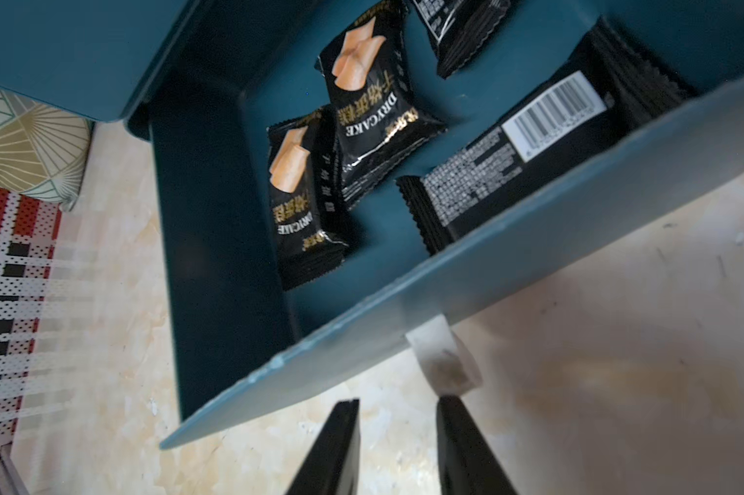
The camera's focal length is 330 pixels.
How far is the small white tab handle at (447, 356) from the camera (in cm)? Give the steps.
Physical size ≈ 1.4 cm
Edges: (421, 372), (465, 346)
Size in the image = √((465 − 421)² + (372 − 346)²) = 51 px
Depth = focal length × physical size / size in the image = 330 × 1.4 / 51 = 9.1 cm
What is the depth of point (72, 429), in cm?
34.7
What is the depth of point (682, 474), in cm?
8.9
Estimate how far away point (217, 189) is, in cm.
18.1
